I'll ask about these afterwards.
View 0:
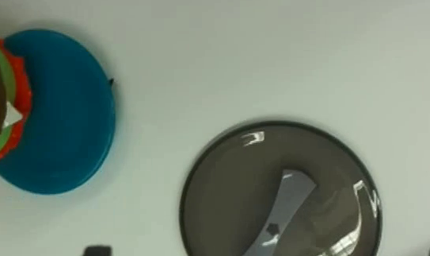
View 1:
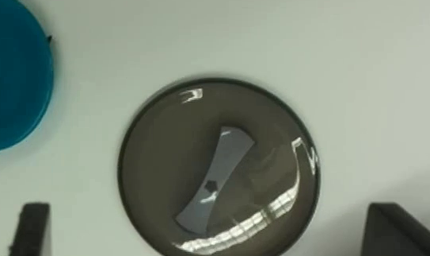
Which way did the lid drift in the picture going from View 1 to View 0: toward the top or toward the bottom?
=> toward the bottom
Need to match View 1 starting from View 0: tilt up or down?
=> down
